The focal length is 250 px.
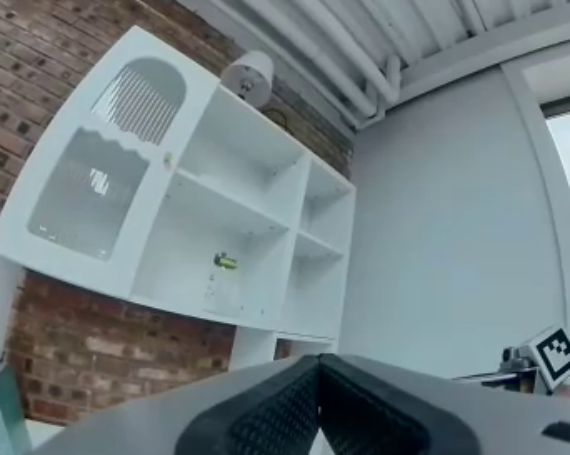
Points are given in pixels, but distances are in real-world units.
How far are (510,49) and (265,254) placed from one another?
5.592 feet

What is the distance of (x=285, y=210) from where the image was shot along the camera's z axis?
0.883 metres

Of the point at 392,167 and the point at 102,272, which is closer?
the point at 102,272

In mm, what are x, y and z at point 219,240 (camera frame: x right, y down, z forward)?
(-234, 47, 893)

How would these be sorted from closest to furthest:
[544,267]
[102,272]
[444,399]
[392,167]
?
[444,399]
[102,272]
[544,267]
[392,167]

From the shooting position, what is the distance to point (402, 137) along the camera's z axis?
56.48 inches

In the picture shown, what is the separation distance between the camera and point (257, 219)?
2.605ft

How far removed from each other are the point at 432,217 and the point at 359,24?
1245mm

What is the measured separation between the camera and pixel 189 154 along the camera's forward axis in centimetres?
86.6

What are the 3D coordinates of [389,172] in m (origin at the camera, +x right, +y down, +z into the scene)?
(0.617, -0.336, 1.413)

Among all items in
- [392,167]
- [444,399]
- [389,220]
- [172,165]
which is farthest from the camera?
[392,167]

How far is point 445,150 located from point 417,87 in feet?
1.694

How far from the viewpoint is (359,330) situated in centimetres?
115.9

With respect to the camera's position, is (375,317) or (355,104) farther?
(355,104)

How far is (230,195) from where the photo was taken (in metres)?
0.695

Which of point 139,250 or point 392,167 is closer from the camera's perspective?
point 139,250

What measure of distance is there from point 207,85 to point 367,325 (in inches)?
46.62

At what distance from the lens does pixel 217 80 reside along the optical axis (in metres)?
0.699

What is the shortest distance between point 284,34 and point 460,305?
1474 mm

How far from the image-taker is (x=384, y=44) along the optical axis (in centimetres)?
135.4

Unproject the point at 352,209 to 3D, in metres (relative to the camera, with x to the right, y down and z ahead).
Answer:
(0.293, -0.082, 1.070)

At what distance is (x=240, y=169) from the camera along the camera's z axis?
1005 mm

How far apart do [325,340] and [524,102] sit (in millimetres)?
1455
